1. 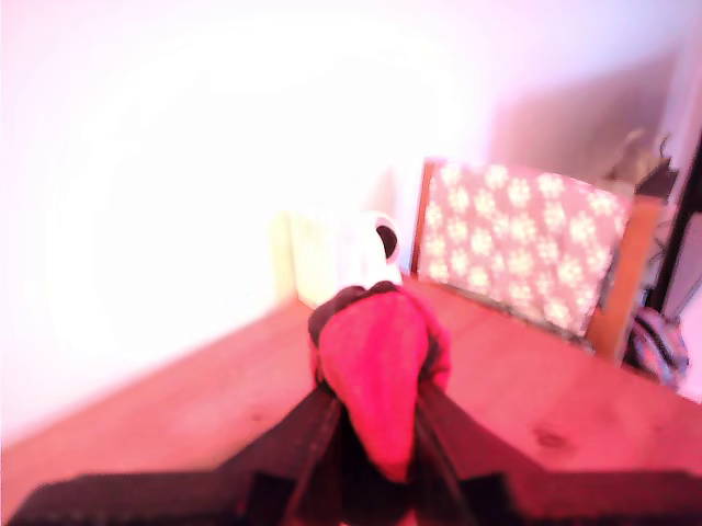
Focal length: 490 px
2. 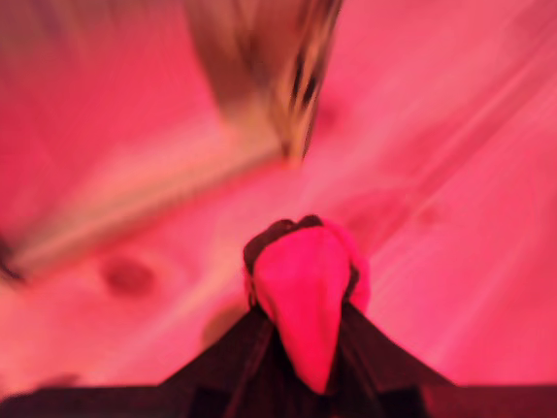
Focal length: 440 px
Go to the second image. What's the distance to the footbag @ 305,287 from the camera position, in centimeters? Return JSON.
{"estimate_cm": 10.1}

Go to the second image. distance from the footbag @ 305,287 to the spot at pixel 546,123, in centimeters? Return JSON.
{"estimate_cm": 24.9}

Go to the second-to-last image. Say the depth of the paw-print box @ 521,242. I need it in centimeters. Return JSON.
{"estimate_cm": 63.3}

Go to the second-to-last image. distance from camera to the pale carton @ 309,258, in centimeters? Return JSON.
{"estimate_cm": 66.7}

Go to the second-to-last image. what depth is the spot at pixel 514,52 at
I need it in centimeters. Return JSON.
{"estimate_cm": 87.2}

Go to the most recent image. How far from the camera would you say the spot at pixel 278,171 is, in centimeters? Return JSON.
{"estimate_cm": 24.1}

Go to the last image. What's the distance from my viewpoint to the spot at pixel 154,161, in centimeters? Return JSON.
{"estimate_cm": 22.2}

